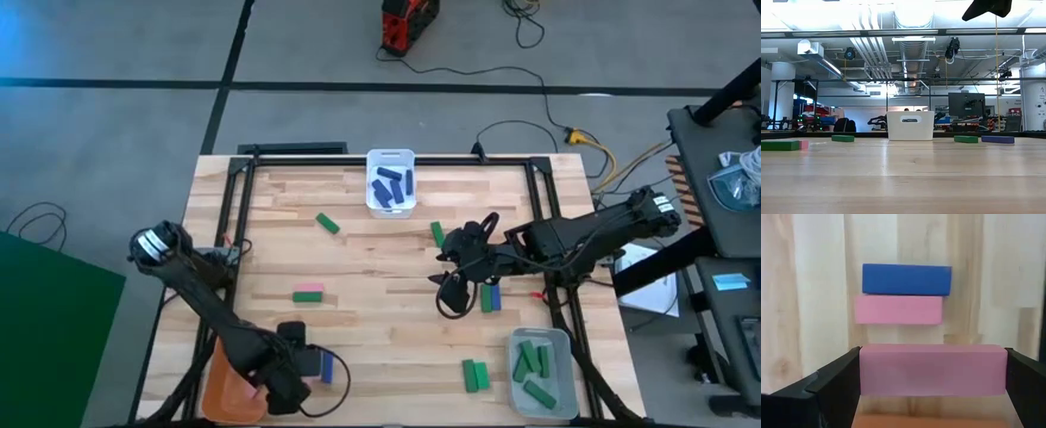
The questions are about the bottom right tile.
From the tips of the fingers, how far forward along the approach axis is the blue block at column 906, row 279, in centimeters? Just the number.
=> 6.7
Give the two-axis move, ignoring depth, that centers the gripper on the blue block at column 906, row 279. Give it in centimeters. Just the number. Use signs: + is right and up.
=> [-2.0, +3.4]
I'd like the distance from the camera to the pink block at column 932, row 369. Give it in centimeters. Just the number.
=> 9.4
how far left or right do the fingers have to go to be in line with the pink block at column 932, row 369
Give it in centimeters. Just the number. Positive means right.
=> -0.2
